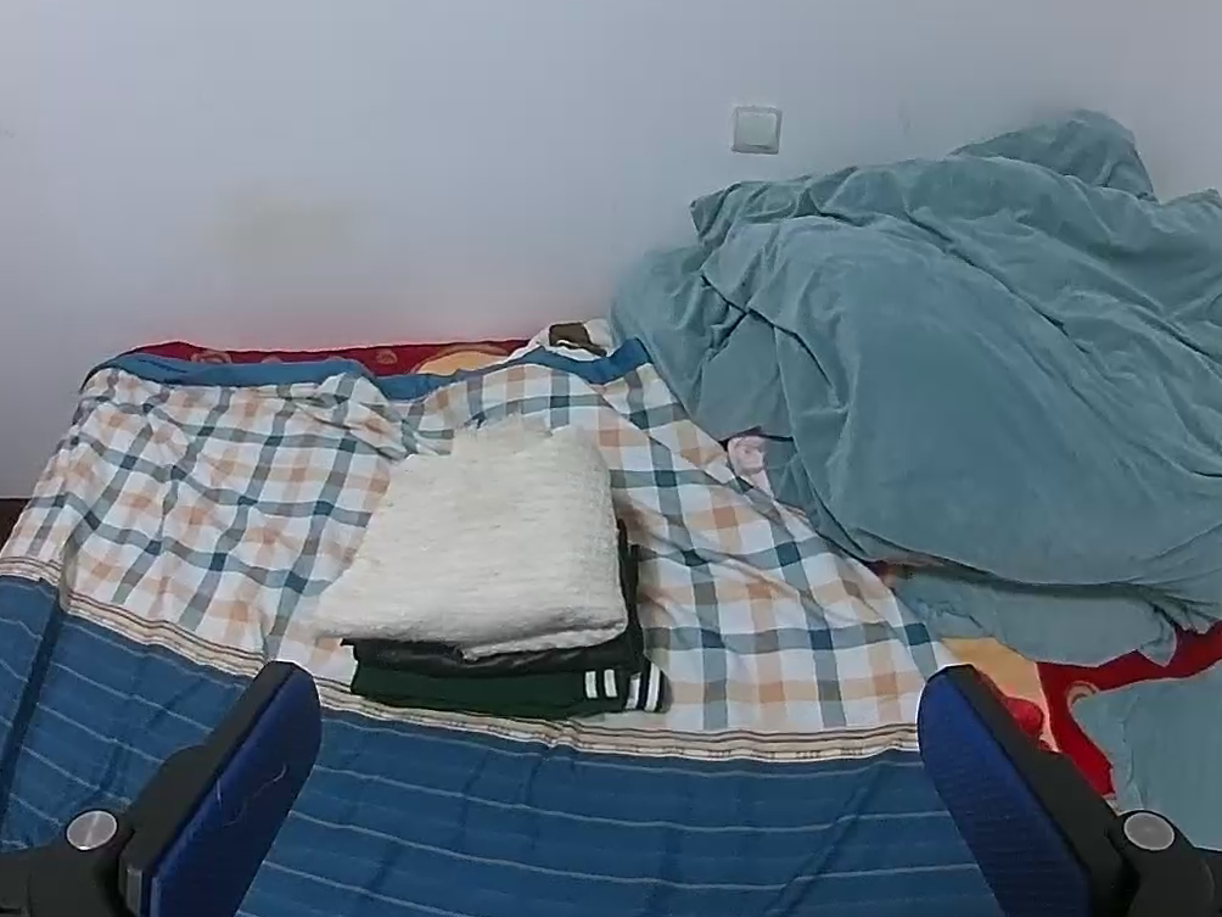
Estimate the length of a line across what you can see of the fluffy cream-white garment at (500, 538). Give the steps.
Actual size ≈ 26.8 cm
Edge pixels: (355, 553), (614, 527)
Apparent size = √((614 - 355)² + (553 - 527)²) = 260 px
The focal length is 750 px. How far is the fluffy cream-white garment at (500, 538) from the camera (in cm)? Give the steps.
Distance = focal length · actual size / apparent size = 750 · 26.8 / 260 = 77.3 cm
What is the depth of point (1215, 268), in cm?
74.3
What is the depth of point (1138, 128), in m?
1.044
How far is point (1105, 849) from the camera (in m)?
0.062
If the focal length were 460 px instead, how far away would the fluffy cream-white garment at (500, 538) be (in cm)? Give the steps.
Distance = focal length · actual size / apparent size = 460 · 26.8 / 260 = 47.4 cm
